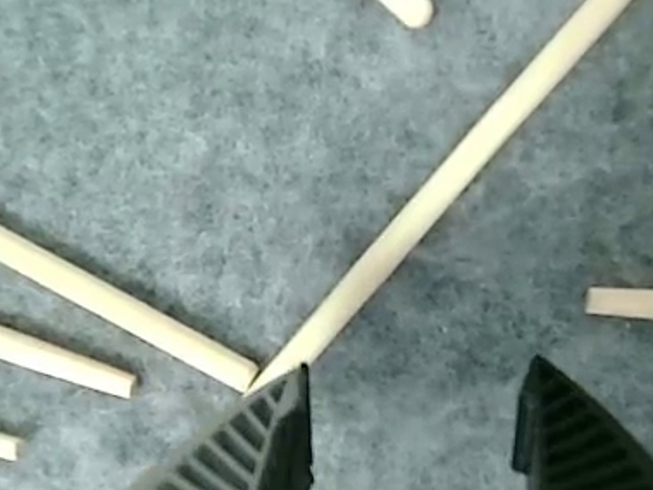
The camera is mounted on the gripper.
Point (x=281, y=435) is at a depth of 10.9 cm.
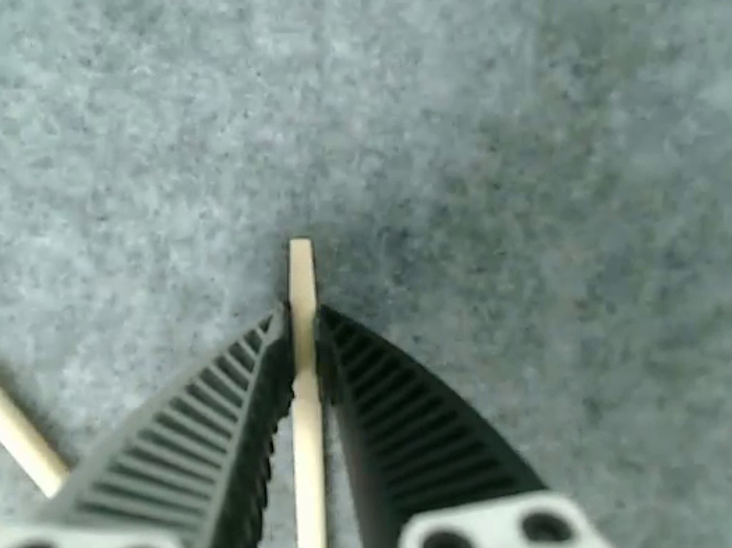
Point (x=406, y=233) is at a depth of 11.9 cm.
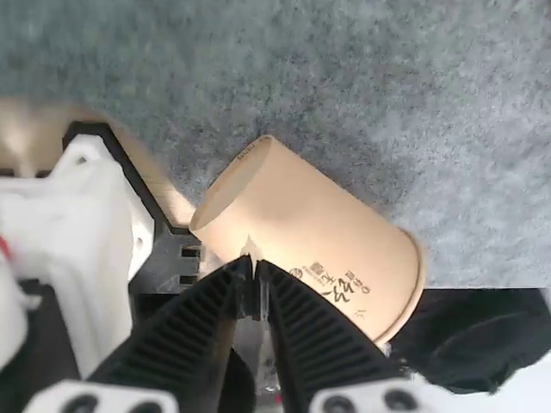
The dark black mass at (x=482, y=336) is at a depth of 66.5 cm.
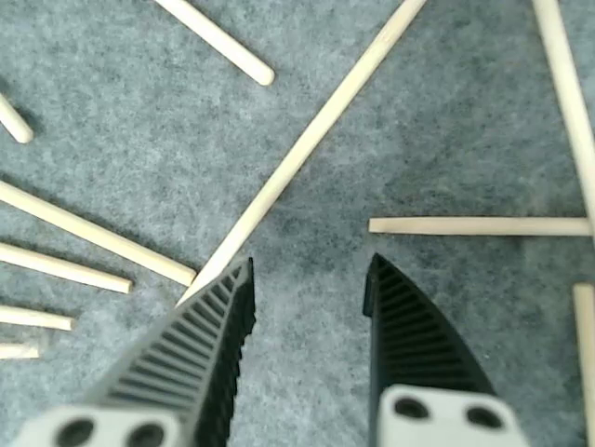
Point (x=285, y=250) is at a depth of 14.1 cm.
